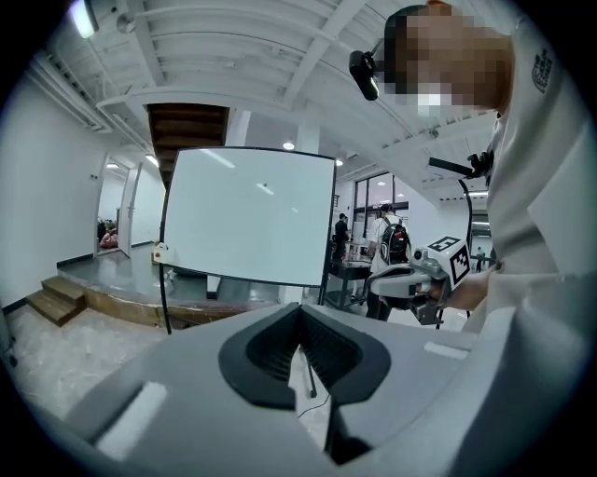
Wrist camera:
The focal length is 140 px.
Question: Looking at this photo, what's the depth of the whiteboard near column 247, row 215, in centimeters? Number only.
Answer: 86

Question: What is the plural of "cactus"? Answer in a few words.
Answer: Cacti or cactuses

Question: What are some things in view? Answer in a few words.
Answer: Whiteboard, people, backpack, steps, gripper, doorway

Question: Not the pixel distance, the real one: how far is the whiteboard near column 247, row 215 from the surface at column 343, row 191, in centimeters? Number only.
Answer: 617

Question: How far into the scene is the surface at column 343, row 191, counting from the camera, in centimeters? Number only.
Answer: 619

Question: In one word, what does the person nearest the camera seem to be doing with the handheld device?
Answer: Holding

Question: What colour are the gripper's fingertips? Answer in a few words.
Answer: Black

